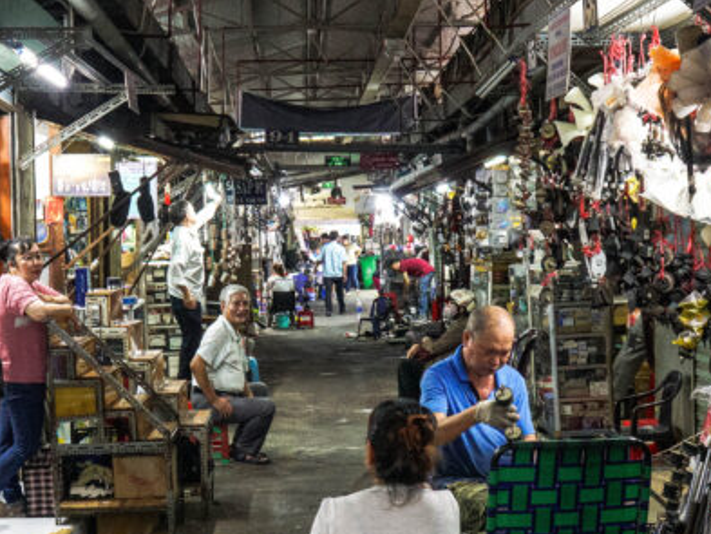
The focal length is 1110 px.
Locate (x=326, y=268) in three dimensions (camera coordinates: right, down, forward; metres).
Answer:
(-0.78, 0.07, 28.85)

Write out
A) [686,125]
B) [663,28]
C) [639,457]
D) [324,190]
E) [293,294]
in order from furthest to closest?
[324,190] > [293,294] > [663,28] > [686,125] > [639,457]

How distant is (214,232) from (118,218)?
918 centimetres

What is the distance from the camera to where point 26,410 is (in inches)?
273

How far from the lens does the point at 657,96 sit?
593 cm

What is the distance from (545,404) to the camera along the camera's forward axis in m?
9.60

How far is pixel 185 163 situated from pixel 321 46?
23.9 ft

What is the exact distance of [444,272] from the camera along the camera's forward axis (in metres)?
18.5

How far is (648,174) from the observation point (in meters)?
6.21

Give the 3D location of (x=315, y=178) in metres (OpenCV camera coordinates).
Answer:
(-1.14, -2.44, 31.03)

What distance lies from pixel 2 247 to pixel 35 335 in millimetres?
1275

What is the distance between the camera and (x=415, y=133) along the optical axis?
16.6 meters

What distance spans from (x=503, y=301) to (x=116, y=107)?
5209 mm

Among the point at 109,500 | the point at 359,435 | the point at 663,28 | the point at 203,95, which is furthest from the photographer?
the point at 203,95

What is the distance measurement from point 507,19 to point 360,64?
11.2 m

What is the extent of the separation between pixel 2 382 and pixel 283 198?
92.0 feet

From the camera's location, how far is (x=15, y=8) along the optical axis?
7.13 meters

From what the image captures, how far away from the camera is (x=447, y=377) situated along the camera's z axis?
5034 mm

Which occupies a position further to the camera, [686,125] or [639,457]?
[686,125]

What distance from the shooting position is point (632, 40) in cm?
728

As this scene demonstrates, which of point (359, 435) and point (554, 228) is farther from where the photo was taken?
point (359, 435)

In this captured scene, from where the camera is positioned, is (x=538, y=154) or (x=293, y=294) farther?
(x=293, y=294)

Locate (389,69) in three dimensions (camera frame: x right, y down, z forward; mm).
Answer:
(524, -3155, 18184)
